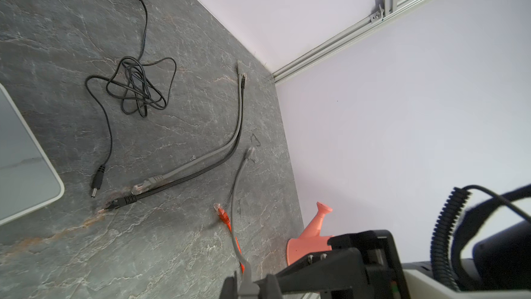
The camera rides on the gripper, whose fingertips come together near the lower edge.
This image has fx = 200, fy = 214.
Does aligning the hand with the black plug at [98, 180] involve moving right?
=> no
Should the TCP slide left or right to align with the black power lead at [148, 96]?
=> left
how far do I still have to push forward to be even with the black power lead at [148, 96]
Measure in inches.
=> Still 9 inches.
